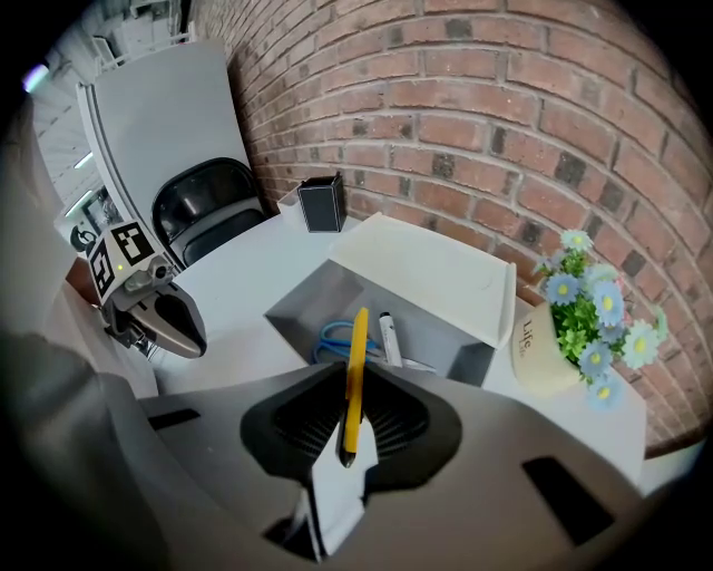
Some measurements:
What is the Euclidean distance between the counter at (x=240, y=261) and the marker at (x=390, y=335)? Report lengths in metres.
Approximately 0.391 metres
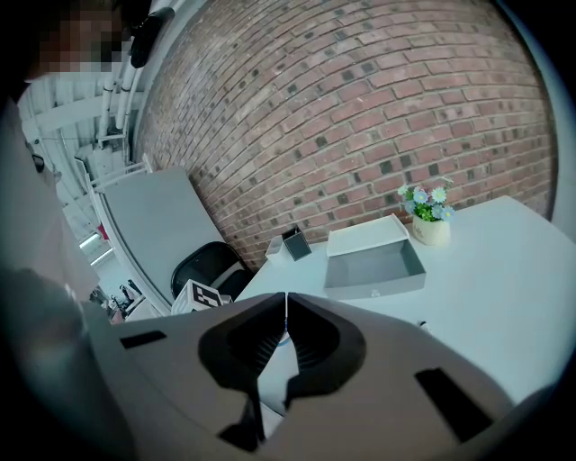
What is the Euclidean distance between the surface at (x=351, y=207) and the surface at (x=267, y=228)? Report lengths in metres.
Approximately 0.448 metres
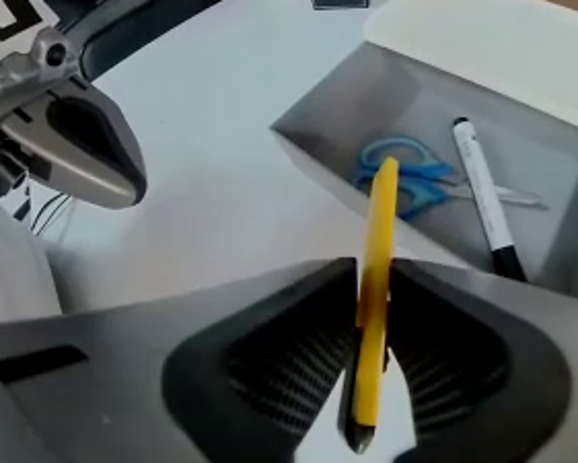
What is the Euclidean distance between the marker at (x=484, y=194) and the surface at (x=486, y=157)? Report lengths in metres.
Approximately 0.048 metres
